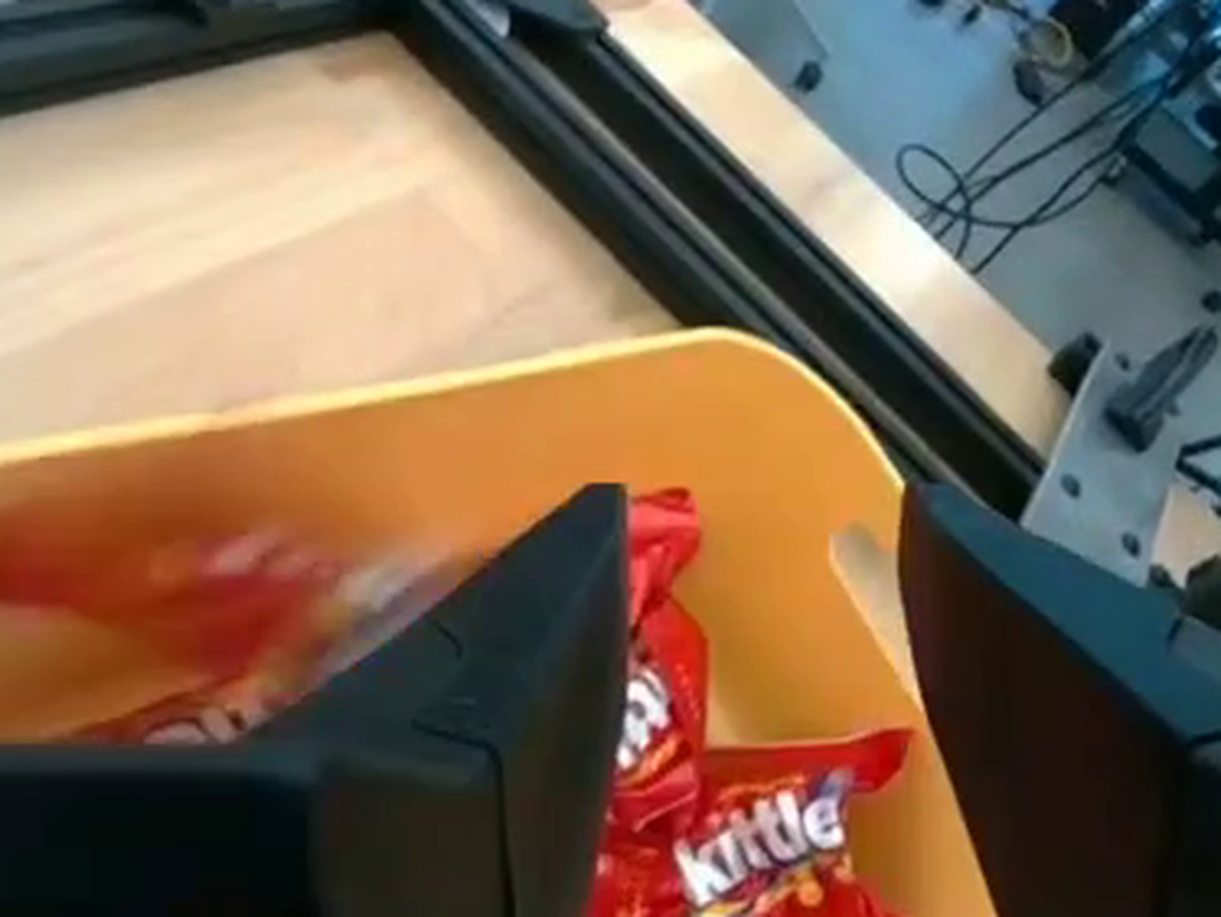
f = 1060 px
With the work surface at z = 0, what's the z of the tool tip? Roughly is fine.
The fingertips are 15cm off the work surface.
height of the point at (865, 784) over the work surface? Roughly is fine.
The point at (865, 784) is 4cm above the work surface.
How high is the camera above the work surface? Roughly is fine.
The lens's height over the work surface is 22cm.
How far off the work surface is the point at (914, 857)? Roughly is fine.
The point at (914, 857) is 4cm above the work surface.
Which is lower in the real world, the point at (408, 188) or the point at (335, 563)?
Of the point at (408, 188) and the point at (335, 563), the point at (408, 188) is lower.
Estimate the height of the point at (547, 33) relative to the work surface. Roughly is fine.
Measured up from the work surface, the point at (547, 33) is at 2cm.
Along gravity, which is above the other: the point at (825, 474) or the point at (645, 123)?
Of the point at (825, 474) and the point at (645, 123), the point at (825, 474) is higher.
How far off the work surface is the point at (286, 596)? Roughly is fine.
The point at (286, 596) is 4cm above the work surface.
